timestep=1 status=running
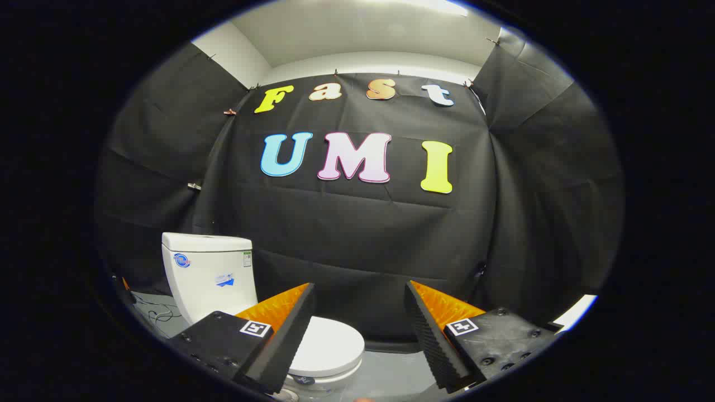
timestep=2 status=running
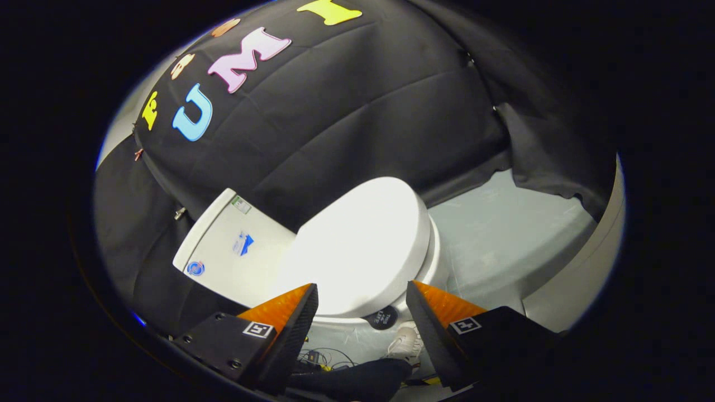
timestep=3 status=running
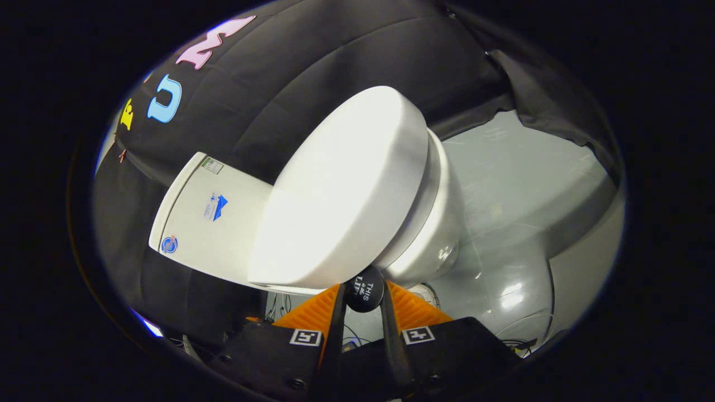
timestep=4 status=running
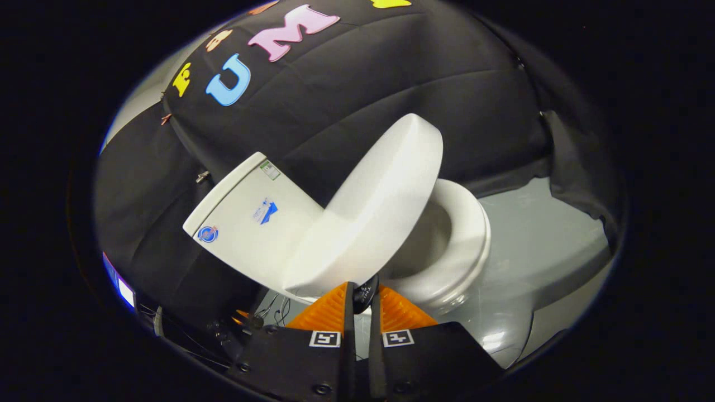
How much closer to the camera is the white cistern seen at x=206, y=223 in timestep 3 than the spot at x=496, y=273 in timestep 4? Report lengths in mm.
78 mm

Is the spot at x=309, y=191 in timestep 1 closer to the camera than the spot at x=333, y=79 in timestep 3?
no

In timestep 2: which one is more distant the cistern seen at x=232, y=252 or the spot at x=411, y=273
the cistern seen at x=232, y=252

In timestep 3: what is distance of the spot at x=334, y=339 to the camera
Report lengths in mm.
approximately 65 mm

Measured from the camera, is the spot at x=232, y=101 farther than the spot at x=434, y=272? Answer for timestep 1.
yes

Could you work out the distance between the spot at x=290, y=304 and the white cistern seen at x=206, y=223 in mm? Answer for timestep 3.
approximately 840 mm

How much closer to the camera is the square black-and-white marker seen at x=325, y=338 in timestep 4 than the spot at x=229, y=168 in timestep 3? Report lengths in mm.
379 mm

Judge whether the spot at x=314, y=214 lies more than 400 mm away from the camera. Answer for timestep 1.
yes

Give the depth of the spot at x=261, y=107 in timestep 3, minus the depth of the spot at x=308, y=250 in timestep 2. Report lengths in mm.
72 mm

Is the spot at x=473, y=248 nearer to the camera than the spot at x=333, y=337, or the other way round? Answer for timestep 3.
the spot at x=333, y=337

